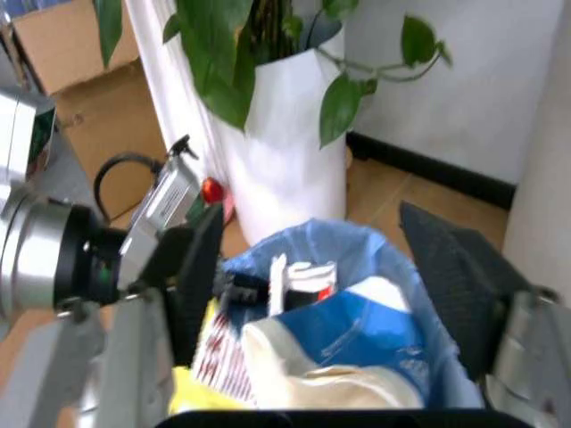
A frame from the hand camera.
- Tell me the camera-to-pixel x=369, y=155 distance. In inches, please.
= 42
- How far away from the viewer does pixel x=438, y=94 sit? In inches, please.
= 33
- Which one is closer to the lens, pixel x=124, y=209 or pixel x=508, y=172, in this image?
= pixel x=508, y=172
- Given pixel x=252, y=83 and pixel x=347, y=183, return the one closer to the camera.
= pixel x=252, y=83
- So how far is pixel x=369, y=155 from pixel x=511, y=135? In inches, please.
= 17
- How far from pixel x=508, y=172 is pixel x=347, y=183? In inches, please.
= 18
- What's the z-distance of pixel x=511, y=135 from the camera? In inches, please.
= 29
